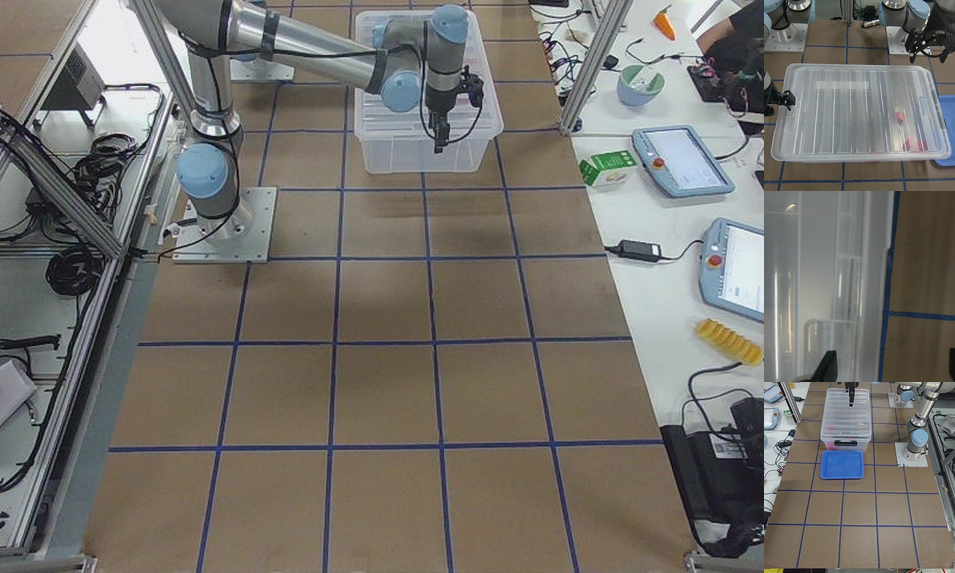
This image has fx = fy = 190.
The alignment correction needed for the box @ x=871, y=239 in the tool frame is 22 millimetres left and 114 millimetres up.
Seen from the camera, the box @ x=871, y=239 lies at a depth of 267 millimetres.
